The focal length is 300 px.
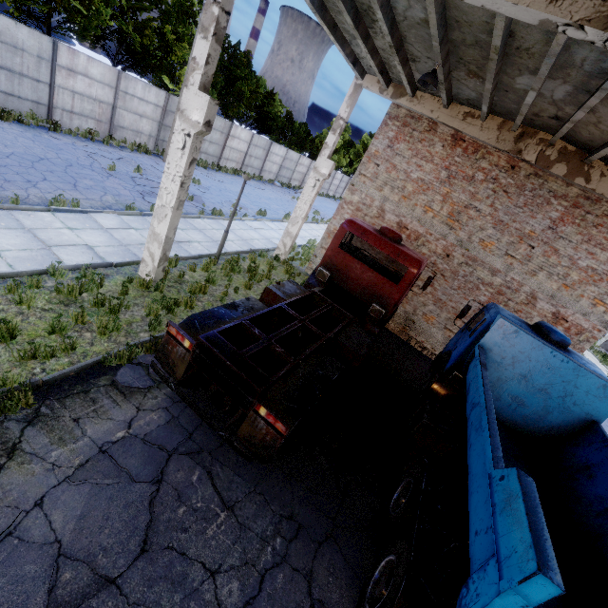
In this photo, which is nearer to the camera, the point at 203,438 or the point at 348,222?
the point at 203,438

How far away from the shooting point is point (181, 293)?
28.7 feet

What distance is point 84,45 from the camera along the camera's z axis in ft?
246

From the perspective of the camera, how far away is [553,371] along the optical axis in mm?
6699

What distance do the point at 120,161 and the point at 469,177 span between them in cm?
1653

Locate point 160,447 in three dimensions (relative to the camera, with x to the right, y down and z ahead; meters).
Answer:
(-2.34, 2.34, 4.94)

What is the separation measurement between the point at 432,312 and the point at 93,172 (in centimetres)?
1559

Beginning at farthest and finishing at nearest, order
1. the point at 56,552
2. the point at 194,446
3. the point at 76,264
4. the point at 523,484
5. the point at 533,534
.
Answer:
the point at 76,264, the point at 194,446, the point at 56,552, the point at 523,484, the point at 533,534

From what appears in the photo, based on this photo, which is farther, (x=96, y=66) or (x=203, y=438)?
(x=96, y=66)

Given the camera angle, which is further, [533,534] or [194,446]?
[194,446]

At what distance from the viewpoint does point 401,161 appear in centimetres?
1194

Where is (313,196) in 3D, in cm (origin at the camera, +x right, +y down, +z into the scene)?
(43, -464, 1307)

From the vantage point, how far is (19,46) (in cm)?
1309

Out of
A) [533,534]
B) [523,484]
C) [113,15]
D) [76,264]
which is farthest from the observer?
[113,15]

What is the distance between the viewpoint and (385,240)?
920 centimetres

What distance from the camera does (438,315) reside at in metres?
12.5

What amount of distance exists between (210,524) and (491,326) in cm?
693

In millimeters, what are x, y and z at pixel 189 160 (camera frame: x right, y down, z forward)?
(-2634, -3312, 6996)

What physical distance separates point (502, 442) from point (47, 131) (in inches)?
850

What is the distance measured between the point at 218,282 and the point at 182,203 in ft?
10.3

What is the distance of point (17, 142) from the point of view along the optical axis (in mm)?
12133

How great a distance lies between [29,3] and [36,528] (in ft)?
72.5

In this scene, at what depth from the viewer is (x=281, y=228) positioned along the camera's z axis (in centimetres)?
1941
